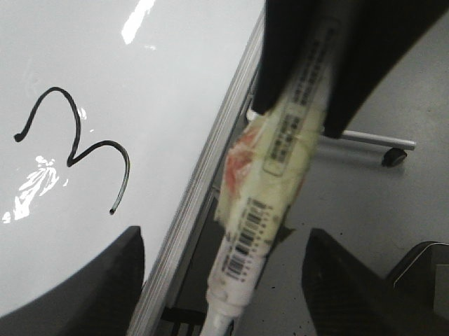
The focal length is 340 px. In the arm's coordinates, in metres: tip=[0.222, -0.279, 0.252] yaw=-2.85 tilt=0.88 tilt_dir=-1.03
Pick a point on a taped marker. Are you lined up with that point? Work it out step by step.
Taped marker: at (269, 169)
Going straight down, the gripper lands at: (223, 252)
Error right in the image ≈ 0.020 m
Error up in the image ≈ 0.016 m
Image right, in the arm's axes = (cos(yaw), sin(yaw)) = (cos(-2.85), sin(-2.85)) = (-0.958, -0.287)
Image up, in the arm's axes = (-sin(yaw), cos(yaw)) = (0.287, -0.958)
Move = error right × image right + error up × image up = 0.020 × (-0.958, -0.287) + 0.016 × (0.287, -0.958) = (-0.015, -0.021) m
Target = tip + move = (0.222, -0.279) + (-0.015, -0.021) = (0.207, -0.300) m
Length of the move = √((-0.015)² + (-0.021)²) = 0.026 m
Lined up (within 0.02 m)? 0.026 ≥ 0.02, so no
